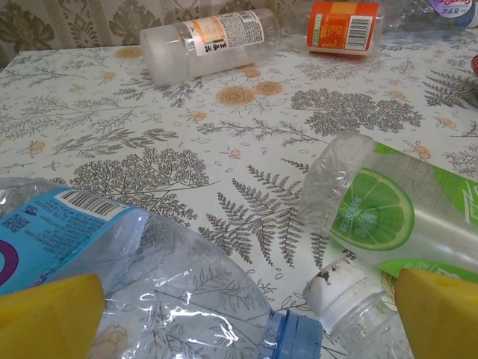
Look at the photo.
Sideways, where's the lime-labelled bottle at (381, 213) compared to the fingertips?
Answer: Right 2.7 inches
Gripper aimed at the blue label at (61, 233), within 1.7 inches?
Answer: No
How much higher or lower than the tool line is the blue cap at (299, 336), as seen by the wrist camera?
Answer: Down 1.2 inches
How far should the end effector advance along its axis to be level with the blue label at (61, 233)?
Answer: About 1.8 inches
left/right distance from the fingertips to the blue cap at (299, 336)
Answer: Right 0.8 inches
In gripper-forward terms, how far away is the lime-labelled bottle at (381, 213) from the tips?
Answer: About 2.1 inches
